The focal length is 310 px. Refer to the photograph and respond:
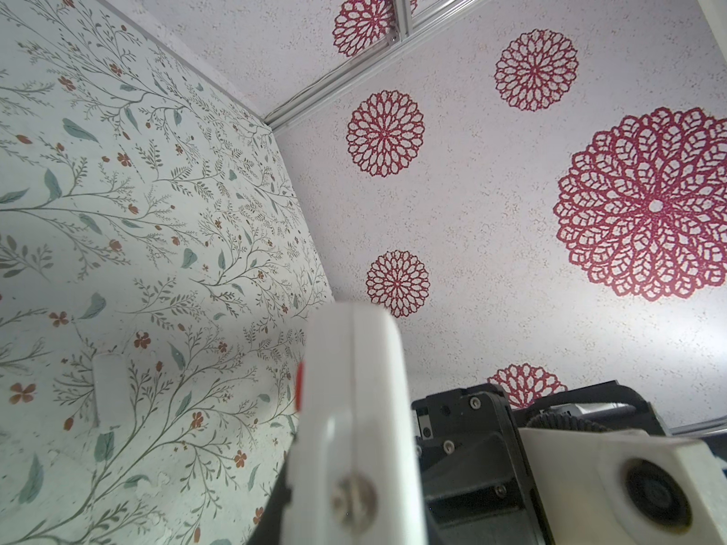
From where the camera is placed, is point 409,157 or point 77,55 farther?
point 409,157

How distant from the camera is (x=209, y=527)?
0.942ft

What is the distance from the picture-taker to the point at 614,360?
2.392ft

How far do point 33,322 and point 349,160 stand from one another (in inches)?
28.97

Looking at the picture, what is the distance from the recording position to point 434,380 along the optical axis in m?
0.83

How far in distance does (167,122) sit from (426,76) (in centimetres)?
62.4

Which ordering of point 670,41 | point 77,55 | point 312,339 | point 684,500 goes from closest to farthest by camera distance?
point 312,339
point 684,500
point 77,55
point 670,41

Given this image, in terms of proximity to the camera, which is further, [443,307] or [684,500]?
[443,307]

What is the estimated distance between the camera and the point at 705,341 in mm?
682

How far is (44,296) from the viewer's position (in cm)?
22.6

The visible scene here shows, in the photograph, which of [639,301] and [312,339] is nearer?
[312,339]

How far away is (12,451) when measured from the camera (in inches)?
7.21

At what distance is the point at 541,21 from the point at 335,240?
2.246ft

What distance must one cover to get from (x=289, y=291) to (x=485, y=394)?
46.7 centimetres

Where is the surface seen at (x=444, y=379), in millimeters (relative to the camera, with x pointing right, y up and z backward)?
(210, -266, -827)

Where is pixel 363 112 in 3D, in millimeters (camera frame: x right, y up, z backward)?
(-5, 406, -824)

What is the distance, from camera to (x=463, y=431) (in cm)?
18.2

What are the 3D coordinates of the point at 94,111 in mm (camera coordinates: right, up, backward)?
(-303, 170, -324)

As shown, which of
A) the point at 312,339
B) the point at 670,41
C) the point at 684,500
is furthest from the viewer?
the point at 670,41

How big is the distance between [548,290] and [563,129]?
35.0 centimetres

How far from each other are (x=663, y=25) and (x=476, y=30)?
0.36 meters

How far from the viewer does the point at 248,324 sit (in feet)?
1.46

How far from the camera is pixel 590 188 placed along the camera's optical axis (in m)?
0.71
